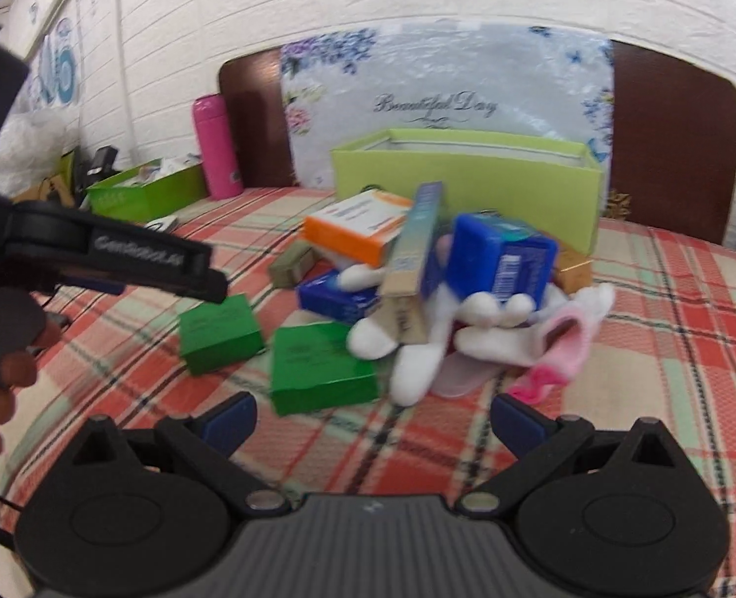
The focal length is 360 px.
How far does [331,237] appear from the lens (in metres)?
0.263

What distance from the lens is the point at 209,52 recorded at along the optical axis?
0.551 meters

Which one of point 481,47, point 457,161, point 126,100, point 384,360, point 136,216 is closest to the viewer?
point 384,360

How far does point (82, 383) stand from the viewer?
22.3cm

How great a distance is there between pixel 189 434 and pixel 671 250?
46.2 centimetres

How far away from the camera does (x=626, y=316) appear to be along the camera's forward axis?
242 mm

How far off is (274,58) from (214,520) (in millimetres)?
638

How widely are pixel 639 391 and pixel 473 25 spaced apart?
451 mm

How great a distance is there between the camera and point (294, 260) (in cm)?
31.9

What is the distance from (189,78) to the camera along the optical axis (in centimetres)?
59.9

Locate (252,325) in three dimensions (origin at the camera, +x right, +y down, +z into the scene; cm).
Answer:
(-8.0, 1.9, 24.7)

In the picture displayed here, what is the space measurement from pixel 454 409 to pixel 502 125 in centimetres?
38.7

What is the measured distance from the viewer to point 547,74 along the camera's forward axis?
354 millimetres

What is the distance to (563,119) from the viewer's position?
377 mm

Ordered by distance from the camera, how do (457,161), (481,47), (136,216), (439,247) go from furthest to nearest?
(136,216) > (481,47) > (457,161) > (439,247)

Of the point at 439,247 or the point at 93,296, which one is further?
the point at 93,296

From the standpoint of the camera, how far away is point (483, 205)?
0.333 meters

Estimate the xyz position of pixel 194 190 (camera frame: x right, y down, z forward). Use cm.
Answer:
(-32.4, -20.3, 60.8)

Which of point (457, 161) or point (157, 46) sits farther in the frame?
point (157, 46)

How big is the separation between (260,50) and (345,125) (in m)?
0.218

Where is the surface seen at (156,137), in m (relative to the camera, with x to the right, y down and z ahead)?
(-0.516, -0.397, 0.723)

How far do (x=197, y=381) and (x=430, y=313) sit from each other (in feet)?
0.531

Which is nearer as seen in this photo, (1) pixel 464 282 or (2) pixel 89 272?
(2) pixel 89 272
